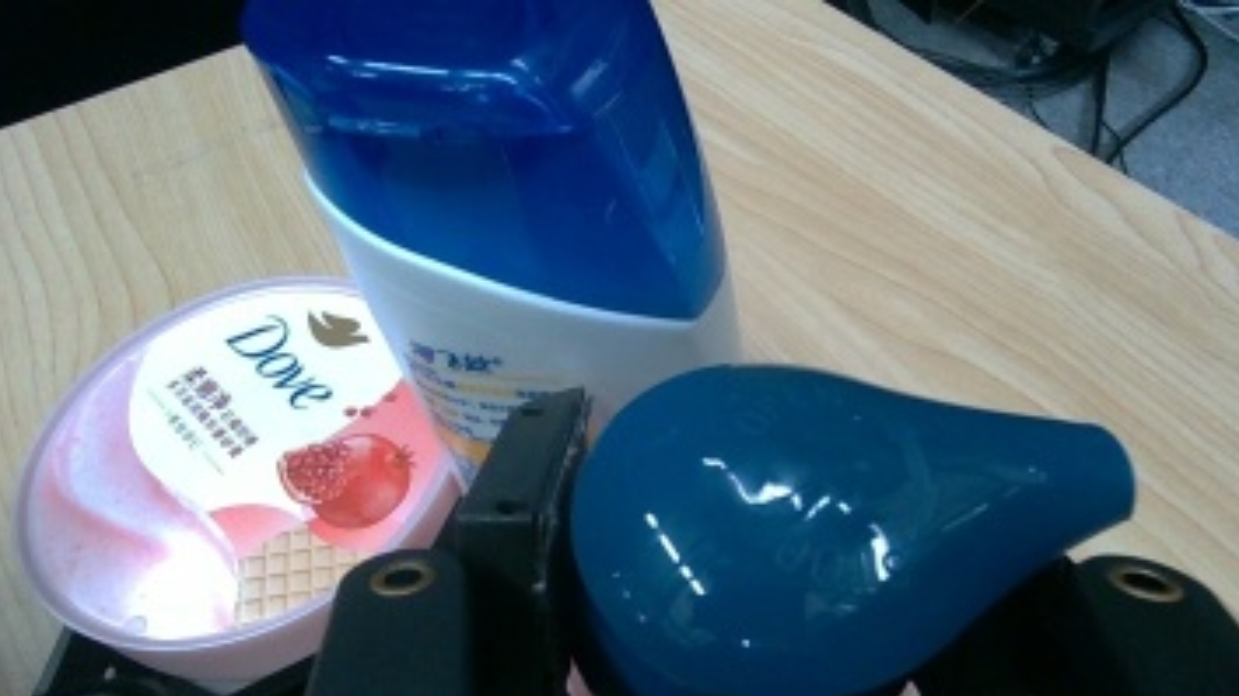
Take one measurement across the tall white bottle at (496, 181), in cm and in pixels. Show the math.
Actual size ≈ 4.7 cm
Opposite edges: (340, 251), (679, 101)
Apparent size = sqrt((679 - 340)^2 + (251 - 101)^2) = 371 px
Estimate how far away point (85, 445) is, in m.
0.167
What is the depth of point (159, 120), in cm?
36.3
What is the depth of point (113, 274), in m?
0.303
